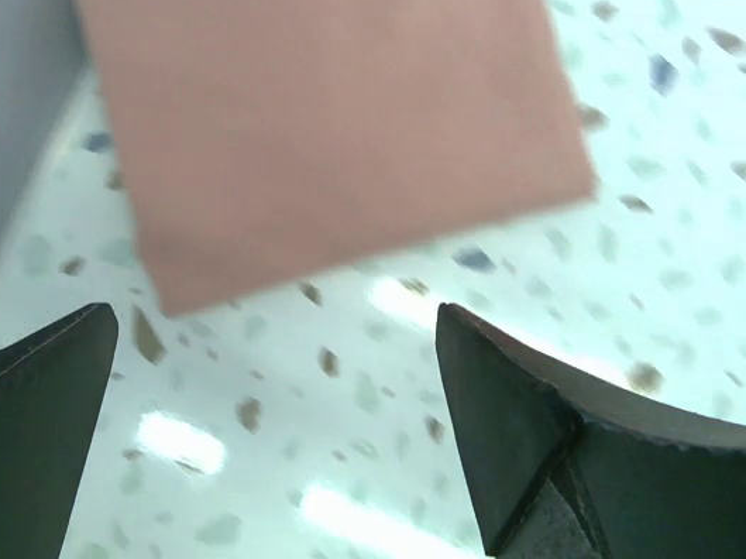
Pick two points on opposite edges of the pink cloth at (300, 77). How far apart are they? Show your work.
Actual size ≈ 23.5 cm
Endpoints: (113, 125), (547, 14)
Apparent size = √((547 − 113)² + (125 − 14)²) = 448 px
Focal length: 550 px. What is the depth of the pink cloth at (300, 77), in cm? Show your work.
Depth = focal length × actual size / apparent size = 550 × 23.5 / 448 = 28.9 cm
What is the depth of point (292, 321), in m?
0.298
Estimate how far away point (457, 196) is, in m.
0.282
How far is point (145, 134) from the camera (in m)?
0.280
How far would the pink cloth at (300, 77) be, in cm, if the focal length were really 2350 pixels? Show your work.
Depth = focal length × actual size / apparent size = 2350 × 23.5 / 448 = 123.3 cm
